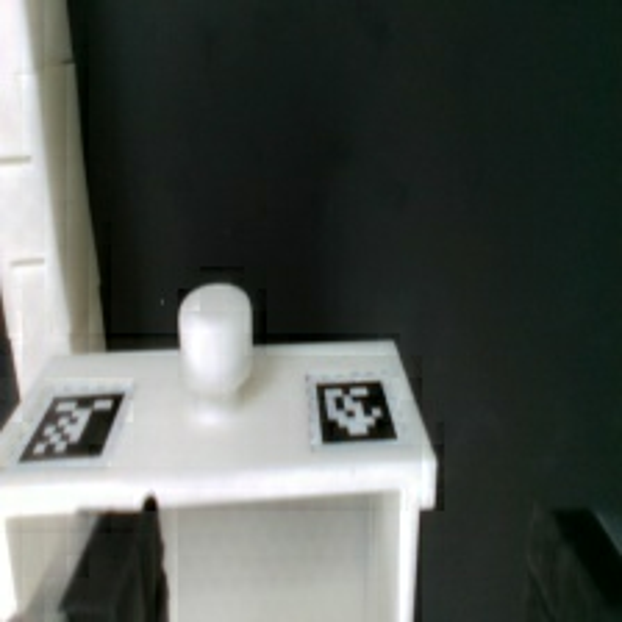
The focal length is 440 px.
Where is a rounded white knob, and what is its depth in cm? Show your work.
Location: (215, 320)
Opposite edges: (181, 340), (251, 340)
Size in pixels = 251 − 181 = 70 px
Actual size ≈ 1.8 cm
Depth = focal length × actual size / size in pixels = 440 × 1.8 / 70 = 11.3 cm
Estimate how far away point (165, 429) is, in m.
0.118
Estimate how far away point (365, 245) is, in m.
0.192
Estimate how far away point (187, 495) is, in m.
0.107
